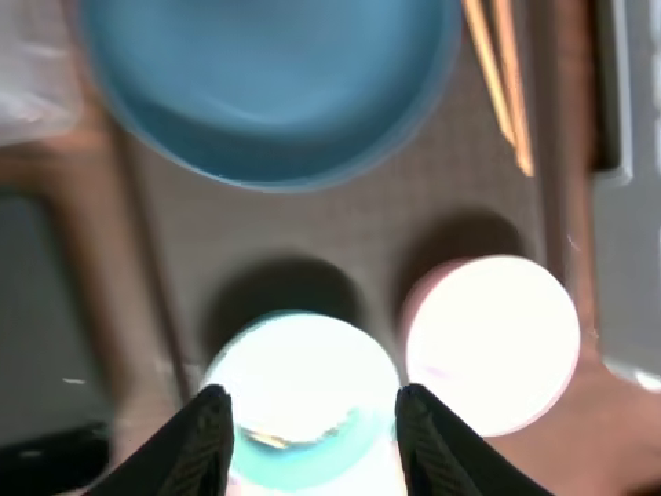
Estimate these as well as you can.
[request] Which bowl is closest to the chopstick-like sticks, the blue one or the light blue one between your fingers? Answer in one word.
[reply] Blue
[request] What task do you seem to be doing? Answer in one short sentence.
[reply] I seem to be grasping or placing a bowl on a table.
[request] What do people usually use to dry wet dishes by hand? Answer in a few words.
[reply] A dish towel
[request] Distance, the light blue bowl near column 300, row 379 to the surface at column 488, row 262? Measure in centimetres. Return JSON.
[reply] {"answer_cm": 14.6}
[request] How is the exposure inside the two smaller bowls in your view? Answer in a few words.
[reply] Very bright and washed out
